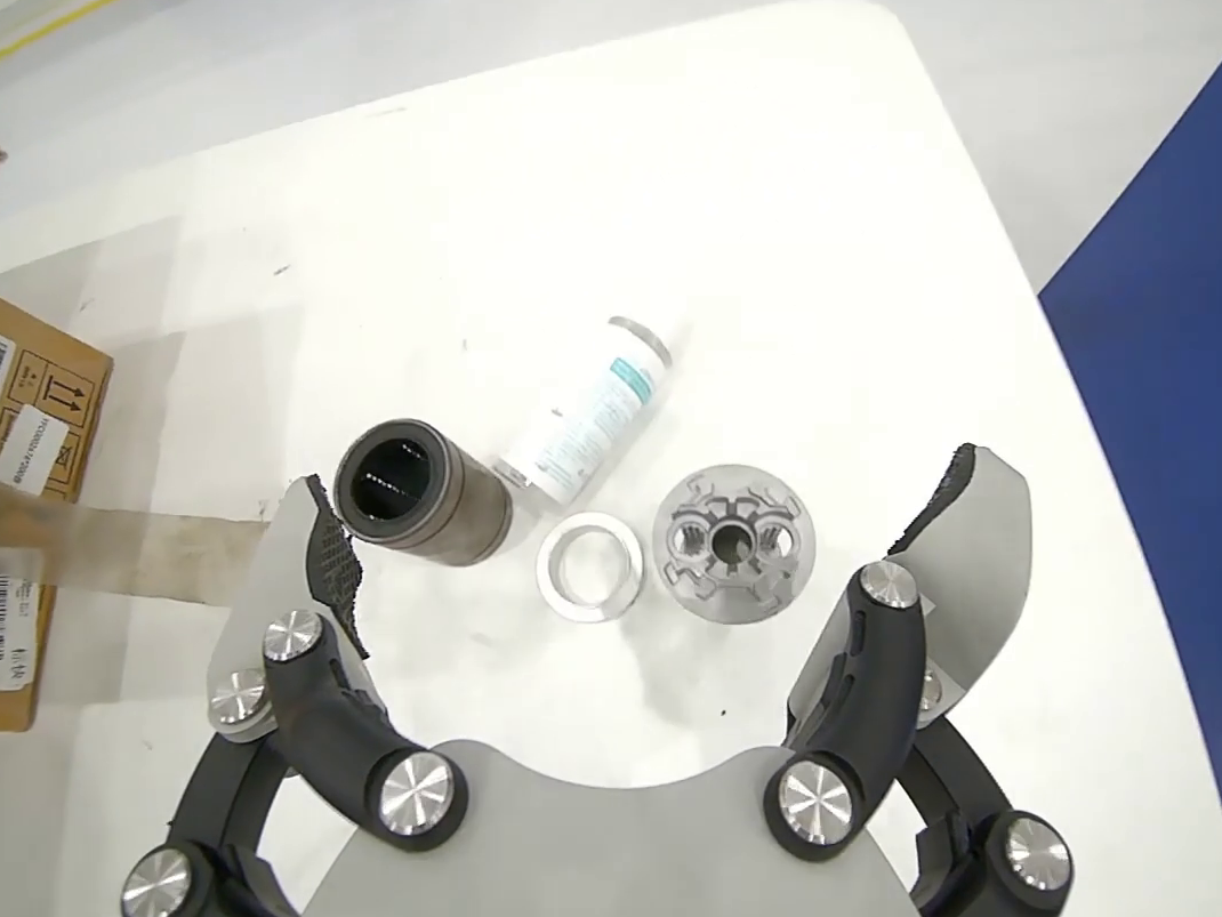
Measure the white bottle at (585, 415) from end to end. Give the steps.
Physical size ≈ 9.1 cm
Edge pixels: (529, 488), (651, 332)
Apparent size = √((651 − 529)² + (488 − 332)²) = 198 px
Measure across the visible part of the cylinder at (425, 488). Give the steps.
Physical size ≈ 4.8 cm
Edge pixels: (407, 551), (442, 434)
Apparent size = √((442 − 407)² + (551 − 434)²) = 122 px
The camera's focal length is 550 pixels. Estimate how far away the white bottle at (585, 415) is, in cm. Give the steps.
Depth = focal length × physical size / apparent size = 550 × 9.1 / 198 = 25.3 cm
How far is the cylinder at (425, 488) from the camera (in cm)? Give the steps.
Depth = focal length × physical size / apparent size = 550 × 4.8 / 122 = 21.6 cm
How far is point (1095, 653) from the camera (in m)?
0.212
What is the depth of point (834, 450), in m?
0.260
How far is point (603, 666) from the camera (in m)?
0.245
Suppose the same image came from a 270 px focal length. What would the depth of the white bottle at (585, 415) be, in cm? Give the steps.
Depth = focal length × physical size / apparent size = 270 × 9.1 / 198 = 12.4 cm
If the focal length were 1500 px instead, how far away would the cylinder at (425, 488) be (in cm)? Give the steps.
Depth = focal length × physical size / apparent size = 1500 × 4.8 / 122 = 59.0 cm
